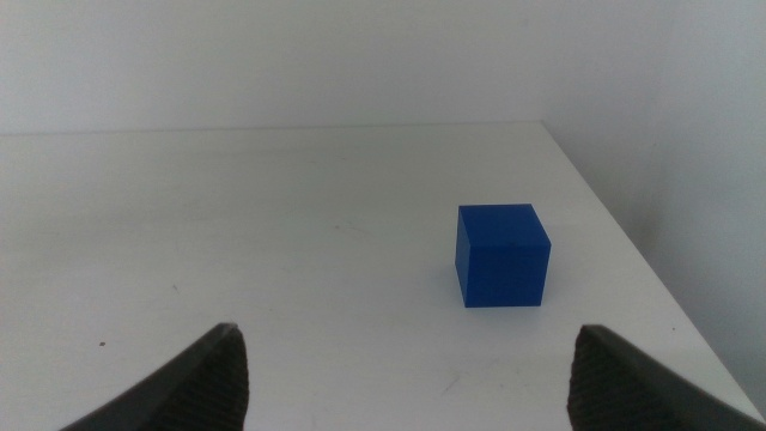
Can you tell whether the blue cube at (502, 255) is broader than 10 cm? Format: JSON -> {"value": false}
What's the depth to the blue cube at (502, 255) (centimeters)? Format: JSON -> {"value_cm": 34.2}
